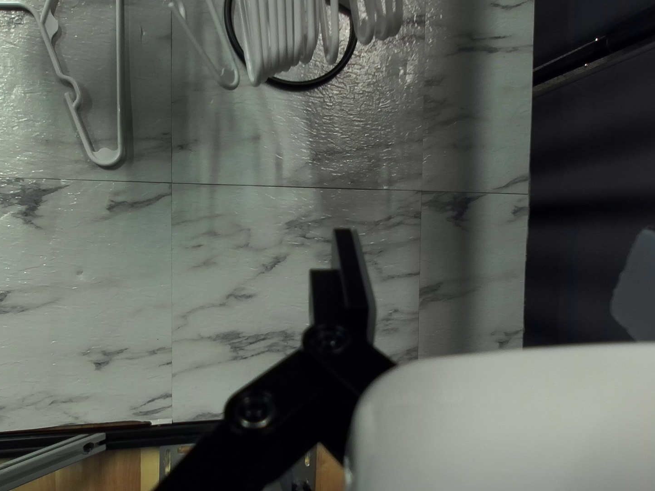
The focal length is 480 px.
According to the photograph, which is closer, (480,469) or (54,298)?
(480,469)

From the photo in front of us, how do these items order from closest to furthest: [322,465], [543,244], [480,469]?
[480,469], [322,465], [543,244]

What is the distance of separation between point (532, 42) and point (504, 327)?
38.2 centimetres

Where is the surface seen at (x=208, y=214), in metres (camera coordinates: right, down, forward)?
(-0.138, -0.036, 0.552)

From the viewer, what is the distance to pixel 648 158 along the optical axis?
638 mm

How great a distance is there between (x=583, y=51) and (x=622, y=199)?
8.96 inches

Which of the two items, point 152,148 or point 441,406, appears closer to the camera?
point 441,406

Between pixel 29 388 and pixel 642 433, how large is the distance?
0.585m

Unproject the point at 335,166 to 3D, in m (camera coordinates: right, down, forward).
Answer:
(0.009, -0.097, 0.595)

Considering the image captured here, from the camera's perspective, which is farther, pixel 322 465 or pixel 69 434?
pixel 322 465

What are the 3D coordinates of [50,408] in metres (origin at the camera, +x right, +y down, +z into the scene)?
(-0.307, 0.181, 0.509)

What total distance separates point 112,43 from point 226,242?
25.3 centimetres

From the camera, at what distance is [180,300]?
0.546 m

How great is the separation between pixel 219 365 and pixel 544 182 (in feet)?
1.911

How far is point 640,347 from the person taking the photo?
82 millimetres

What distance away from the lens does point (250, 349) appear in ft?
1.873

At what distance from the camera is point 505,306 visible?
0.671 m

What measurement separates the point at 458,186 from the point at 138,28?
431 millimetres

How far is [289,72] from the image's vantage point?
57.6 centimetres

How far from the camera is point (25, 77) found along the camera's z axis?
49.0 cm

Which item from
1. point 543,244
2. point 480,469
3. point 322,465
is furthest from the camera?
point 543,244

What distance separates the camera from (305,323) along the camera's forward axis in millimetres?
589

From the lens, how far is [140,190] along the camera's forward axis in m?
0.529
